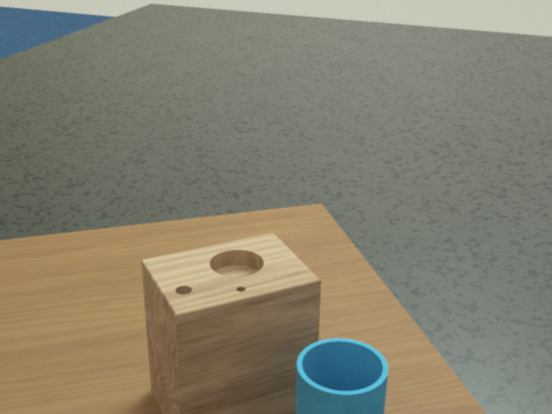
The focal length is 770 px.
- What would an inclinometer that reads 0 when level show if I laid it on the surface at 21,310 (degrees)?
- 0°
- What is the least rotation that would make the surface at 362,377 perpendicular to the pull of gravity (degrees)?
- 90°
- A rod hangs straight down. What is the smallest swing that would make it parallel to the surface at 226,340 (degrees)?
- 0°
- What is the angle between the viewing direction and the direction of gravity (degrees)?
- 65°
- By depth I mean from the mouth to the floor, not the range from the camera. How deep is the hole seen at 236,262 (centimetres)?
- 0.8 centimeters
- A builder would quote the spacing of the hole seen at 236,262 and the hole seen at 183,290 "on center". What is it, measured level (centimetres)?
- 3.3 centimeters
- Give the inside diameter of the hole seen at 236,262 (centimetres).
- 2.5 centimeters
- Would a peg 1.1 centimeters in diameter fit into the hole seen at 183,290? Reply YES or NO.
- NO
